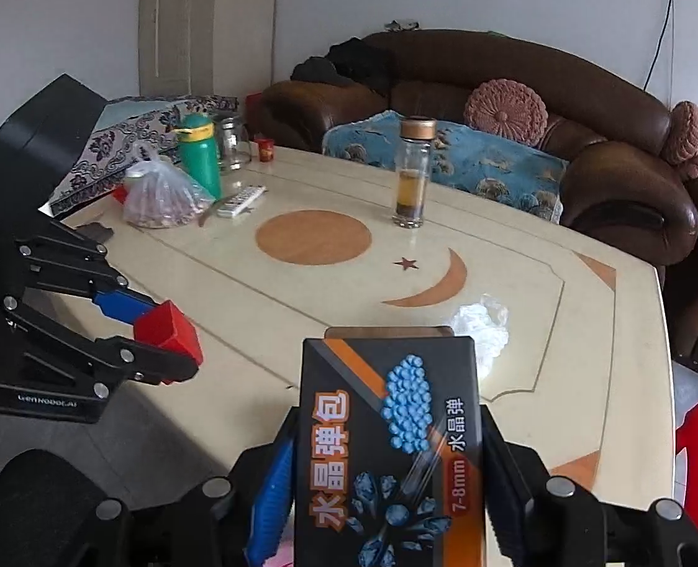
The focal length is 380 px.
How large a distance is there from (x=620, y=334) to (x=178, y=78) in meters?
3.17

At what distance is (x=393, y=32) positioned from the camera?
1.78 m

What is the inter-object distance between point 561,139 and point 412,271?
1.28 metres

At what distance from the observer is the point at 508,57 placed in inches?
57.27

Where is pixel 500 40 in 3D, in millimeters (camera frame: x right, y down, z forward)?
(697, -1216, 1490)

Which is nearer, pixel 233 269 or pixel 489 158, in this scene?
pixel 233 269

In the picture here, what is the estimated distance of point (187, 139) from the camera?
68.6cm

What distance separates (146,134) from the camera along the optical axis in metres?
1.63

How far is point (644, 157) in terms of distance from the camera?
1.10m

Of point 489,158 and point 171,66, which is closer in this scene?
point 489,158

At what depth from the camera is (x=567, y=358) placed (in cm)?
43.9

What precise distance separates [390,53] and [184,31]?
1658 millimetres

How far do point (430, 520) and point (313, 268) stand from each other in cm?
51.7

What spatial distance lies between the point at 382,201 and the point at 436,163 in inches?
23.07

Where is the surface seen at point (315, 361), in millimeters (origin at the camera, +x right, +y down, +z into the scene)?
(-10, 22, 108)

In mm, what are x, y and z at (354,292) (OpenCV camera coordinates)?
(7, 12, 540)

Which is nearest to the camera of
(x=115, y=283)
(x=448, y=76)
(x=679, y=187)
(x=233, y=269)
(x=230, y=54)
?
(x=115, y=283)

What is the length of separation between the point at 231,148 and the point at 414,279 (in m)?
0.63

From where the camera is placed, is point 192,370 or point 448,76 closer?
point 192,370

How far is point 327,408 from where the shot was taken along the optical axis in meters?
0.10

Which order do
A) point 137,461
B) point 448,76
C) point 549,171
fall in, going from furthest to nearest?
point 448,76
point 549,171
point 137,461

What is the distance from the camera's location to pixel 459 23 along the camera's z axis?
1.69 m

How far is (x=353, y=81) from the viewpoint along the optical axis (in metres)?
1.68
